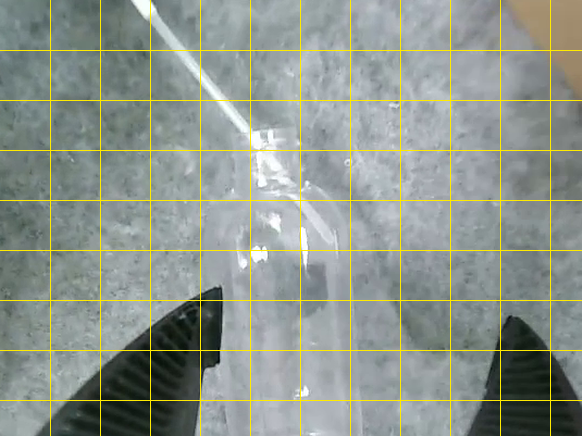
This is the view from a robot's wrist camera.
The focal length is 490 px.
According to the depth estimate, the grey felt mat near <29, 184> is 155 mm from the camera.
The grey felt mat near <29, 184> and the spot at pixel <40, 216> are 11 mm apart.
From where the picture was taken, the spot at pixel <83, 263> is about 161 mm away.
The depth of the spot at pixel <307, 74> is 153 mm.
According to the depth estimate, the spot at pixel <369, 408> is 175 mm from the camera.
